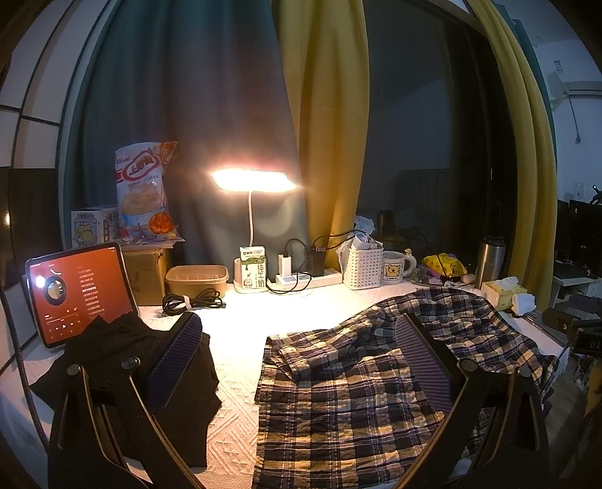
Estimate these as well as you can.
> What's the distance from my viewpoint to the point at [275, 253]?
approx. 0.668 meters
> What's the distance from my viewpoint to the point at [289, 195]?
approx. 0.579 meters
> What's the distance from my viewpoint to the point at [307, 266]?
approx. 0.677 meters
